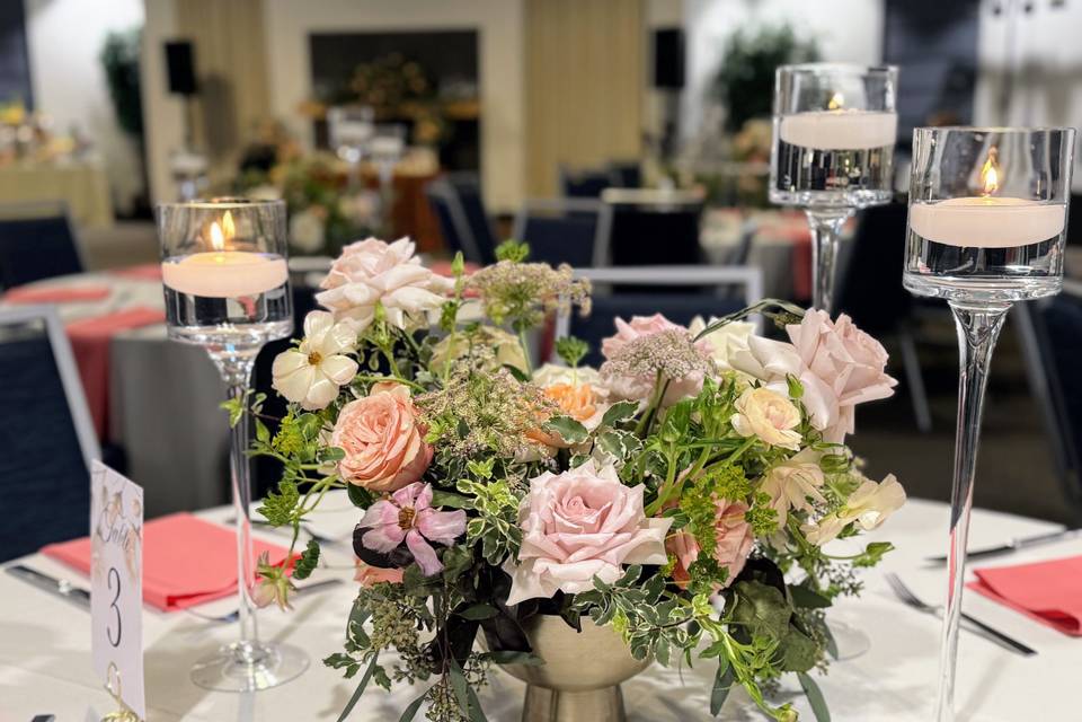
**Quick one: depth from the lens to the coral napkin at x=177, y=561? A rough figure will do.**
1.22 meters

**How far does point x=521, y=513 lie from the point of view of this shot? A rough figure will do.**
0.88 meters

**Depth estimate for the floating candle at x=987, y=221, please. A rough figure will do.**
0.90 meters

